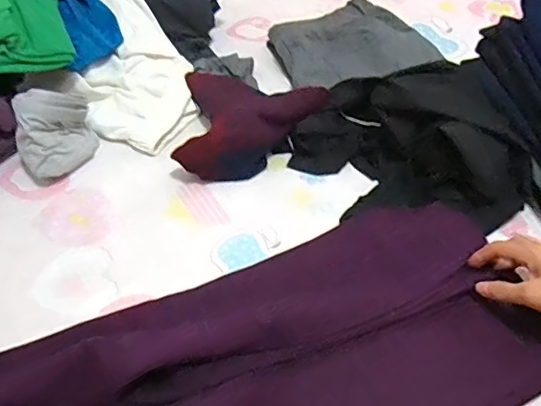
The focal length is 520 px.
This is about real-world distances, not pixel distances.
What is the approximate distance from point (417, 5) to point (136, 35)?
56.8cm

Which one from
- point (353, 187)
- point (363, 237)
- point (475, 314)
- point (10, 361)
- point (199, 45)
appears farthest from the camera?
point (199, 45)

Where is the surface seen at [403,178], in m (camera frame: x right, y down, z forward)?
(0.171, -0.032, 0.683)

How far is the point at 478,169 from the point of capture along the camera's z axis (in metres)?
0.632

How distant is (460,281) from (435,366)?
4.02 inches

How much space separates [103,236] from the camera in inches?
25.69

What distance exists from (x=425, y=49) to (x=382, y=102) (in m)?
0.221

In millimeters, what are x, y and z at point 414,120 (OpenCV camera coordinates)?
(178, -103, 655)

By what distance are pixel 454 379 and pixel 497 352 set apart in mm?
54

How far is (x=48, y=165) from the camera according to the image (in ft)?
2.249

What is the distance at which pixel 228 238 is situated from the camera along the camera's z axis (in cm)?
64.4

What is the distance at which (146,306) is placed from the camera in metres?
0.521

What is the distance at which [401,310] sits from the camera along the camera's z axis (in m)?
0.540

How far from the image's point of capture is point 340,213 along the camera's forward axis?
2.144 ft

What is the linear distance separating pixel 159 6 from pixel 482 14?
63.0cm

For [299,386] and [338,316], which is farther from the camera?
[338,316]

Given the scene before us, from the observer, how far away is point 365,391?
19.13 inches

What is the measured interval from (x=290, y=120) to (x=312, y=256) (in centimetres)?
22.4

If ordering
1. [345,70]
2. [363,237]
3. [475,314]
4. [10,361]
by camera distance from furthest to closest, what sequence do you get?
[345,70]
[363,237]
[475,314]
[10,361]

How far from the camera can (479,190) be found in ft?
2.080

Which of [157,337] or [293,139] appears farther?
[293,139]

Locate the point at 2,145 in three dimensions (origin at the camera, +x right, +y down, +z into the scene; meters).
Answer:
(-0.378, -0.081, 0.720)

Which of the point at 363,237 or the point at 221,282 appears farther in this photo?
the point at 363,237
